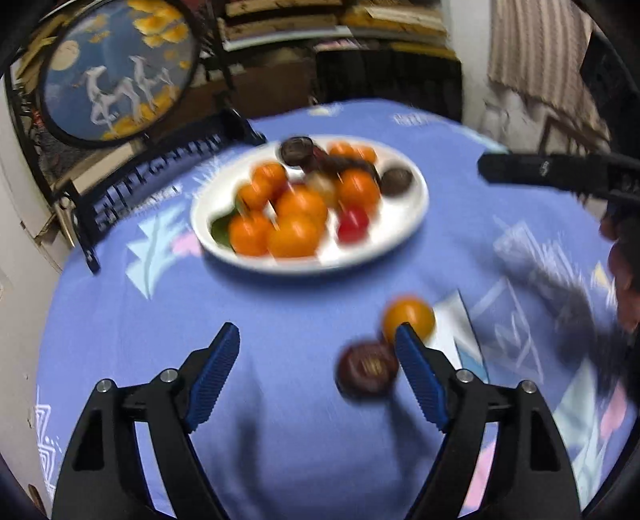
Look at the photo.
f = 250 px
What is the distance between the camera and the point at (354,176) in centimeters? No need to be exact.
22 cm

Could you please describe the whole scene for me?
A round-looking table with a patterned blue cloth holds a white plate of small orange, red and dark produce, with two more pieces lying on the cloth. Black gripper jaws with blue pads reach in from the bottom, and another dark tool is visible on the right. Behind the table are a decorative round panel showing pale deer and some cluttered shelving.

In this picture, how far from the camera is the point at (145,190) in centimeters? No need to be exact.
35 cm

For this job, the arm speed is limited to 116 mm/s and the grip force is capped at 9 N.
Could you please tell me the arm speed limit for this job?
116 mm/s

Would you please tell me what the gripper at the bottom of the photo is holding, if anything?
It isn't holding anything; its jaws are open.

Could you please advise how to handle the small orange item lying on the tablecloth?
Grip it gently with light, even pressure, as it is round and could roll or be squashed.

Please report the distance between the lens and the white oval plate @ (404,228). Answer in centimeters. No need to be exact.
19 cm

What's the camera's distance to the dark purple fruit @ (366,369) in centimeters? No need to be exact.
13 cm

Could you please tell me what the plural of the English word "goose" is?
Geese

